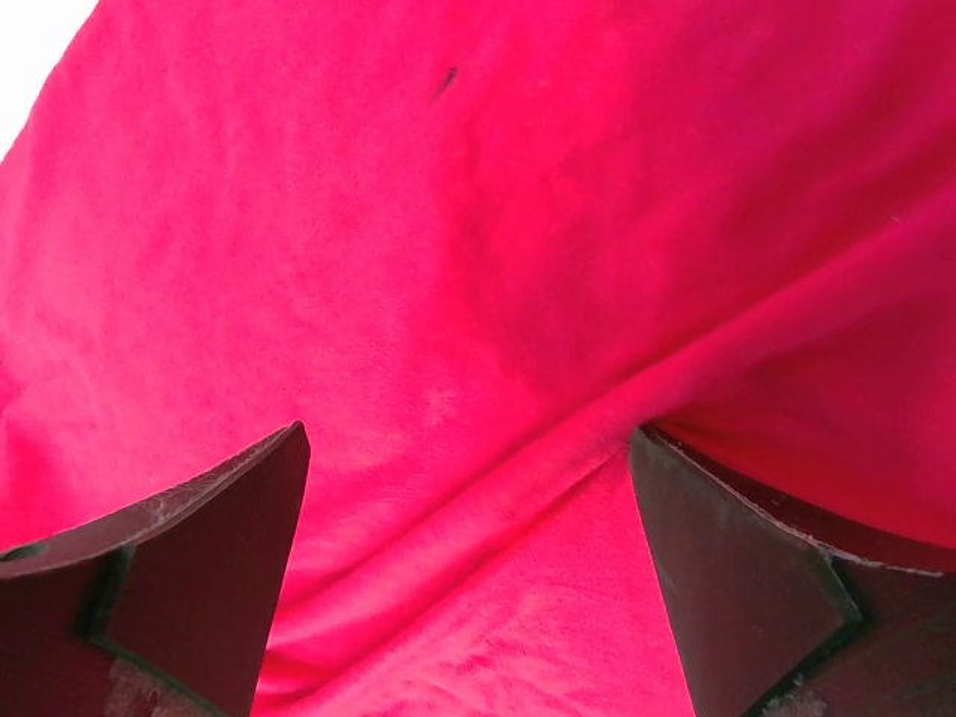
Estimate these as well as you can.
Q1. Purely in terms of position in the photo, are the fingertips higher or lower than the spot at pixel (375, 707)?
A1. Higher.

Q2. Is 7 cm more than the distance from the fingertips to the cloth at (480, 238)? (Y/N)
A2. Y.

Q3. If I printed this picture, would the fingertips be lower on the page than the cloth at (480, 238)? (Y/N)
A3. Y.

